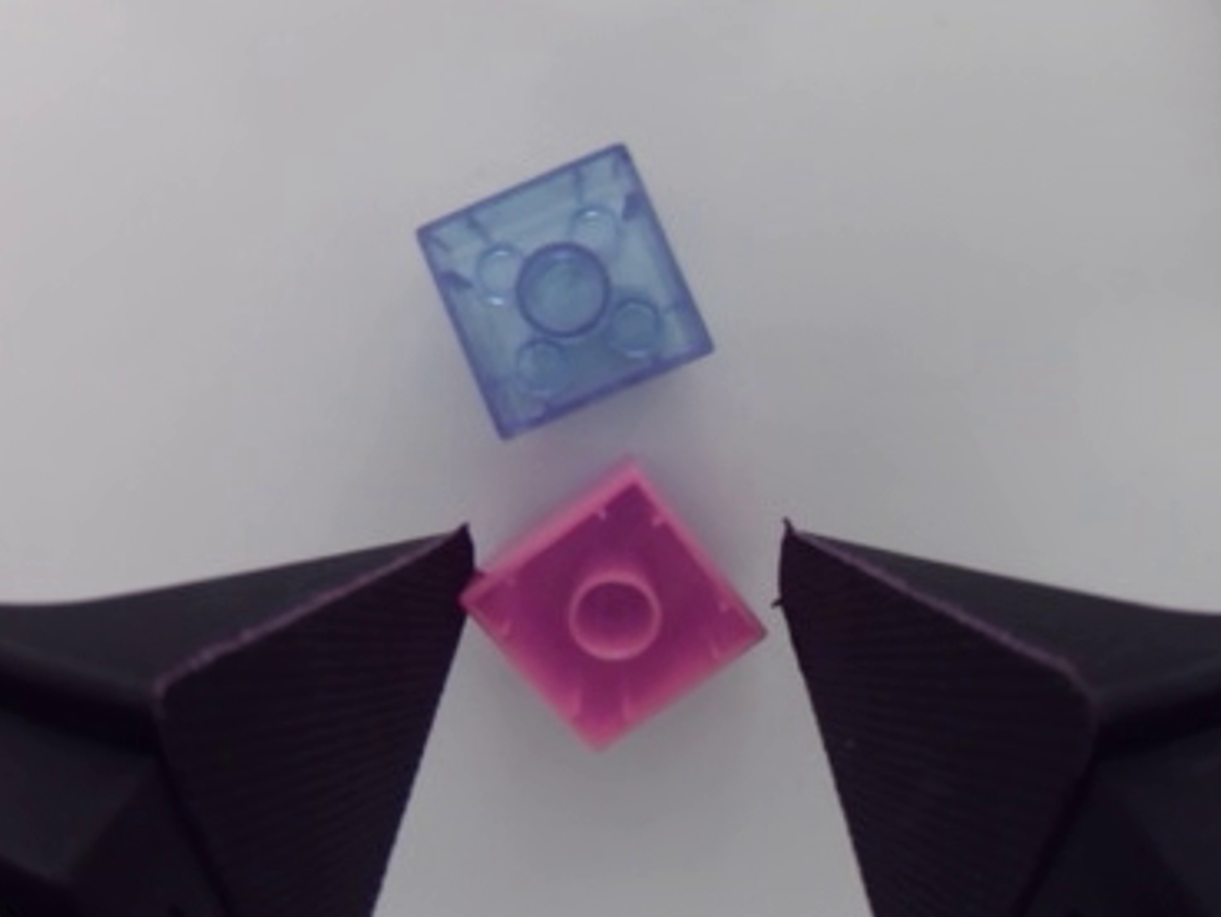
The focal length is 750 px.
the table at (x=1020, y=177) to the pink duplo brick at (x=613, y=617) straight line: 0.106 m
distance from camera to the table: 0.125 m
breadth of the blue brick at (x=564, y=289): 0.031 m
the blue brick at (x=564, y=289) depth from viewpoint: 0.101 m
